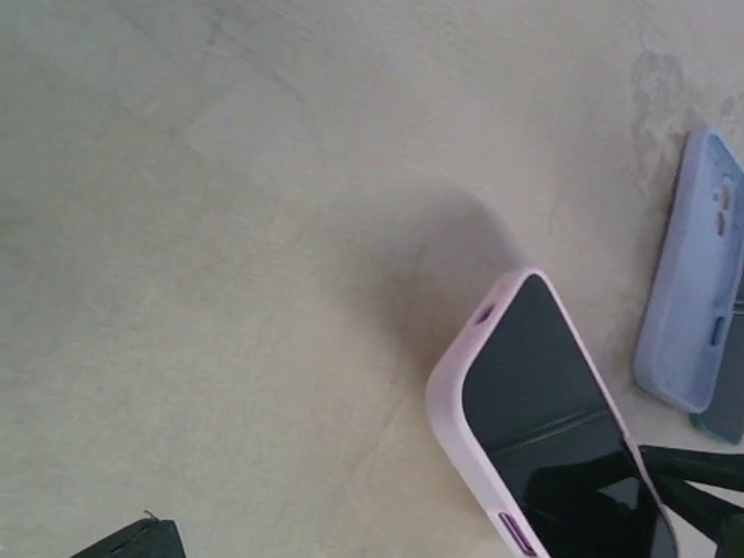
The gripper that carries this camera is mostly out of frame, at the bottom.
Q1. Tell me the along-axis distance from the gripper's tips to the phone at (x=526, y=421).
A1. Roughly 79 mm.

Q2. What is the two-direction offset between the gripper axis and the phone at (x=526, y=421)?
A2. To line the gripper up with the phone at (x=526, y=421) in its own frame, it should move 24 mm to the right and 28 mm down.

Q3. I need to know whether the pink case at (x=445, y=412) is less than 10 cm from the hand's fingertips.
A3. yes

